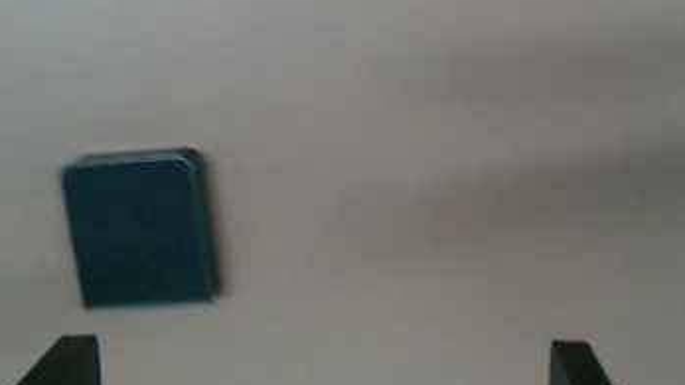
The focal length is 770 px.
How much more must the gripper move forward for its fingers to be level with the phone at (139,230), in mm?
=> Approximately 234 mm
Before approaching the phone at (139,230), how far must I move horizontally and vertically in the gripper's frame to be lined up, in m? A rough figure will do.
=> 0.11 m left and 0.05 m down
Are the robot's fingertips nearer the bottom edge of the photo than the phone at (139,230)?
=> Yes
